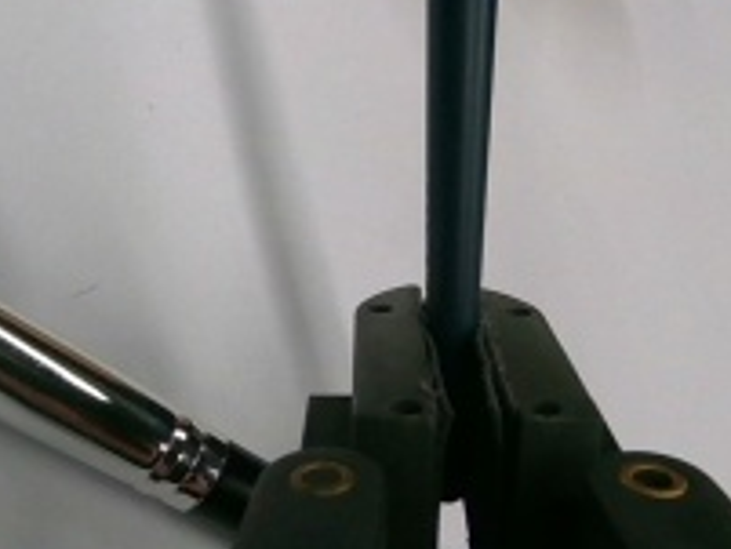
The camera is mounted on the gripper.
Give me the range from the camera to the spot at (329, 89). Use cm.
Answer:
Somewhere near 17 cm.
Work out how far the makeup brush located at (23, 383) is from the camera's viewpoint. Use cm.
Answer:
The makeup brush located at (23, 383) sits about 10 cm away.
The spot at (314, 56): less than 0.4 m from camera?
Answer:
Yes.
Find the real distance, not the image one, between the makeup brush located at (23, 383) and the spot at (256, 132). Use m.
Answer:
~0.07 m
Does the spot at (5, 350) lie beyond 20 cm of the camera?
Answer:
No.
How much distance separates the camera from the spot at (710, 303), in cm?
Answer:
About 25 cm from the camera.
